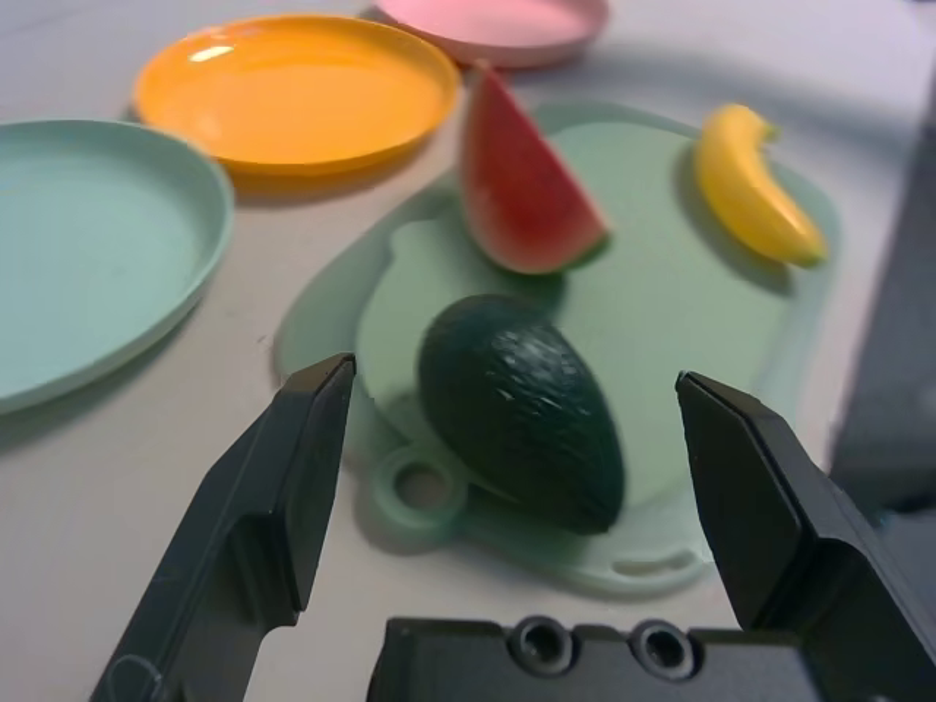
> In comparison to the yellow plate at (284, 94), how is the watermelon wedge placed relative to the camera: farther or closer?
Closer.
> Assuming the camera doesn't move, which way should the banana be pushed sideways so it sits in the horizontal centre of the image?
Left.
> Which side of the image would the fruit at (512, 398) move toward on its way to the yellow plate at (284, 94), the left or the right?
Left.
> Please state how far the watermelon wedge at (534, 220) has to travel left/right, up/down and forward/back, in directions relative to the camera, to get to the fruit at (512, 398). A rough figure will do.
Left by 2 centimeters, down by 7 centimeters, back by 7 centimeters.
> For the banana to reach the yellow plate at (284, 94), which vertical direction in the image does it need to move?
Up.
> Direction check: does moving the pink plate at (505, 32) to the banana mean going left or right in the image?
Right.
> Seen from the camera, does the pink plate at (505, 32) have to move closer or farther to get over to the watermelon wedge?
Closer.
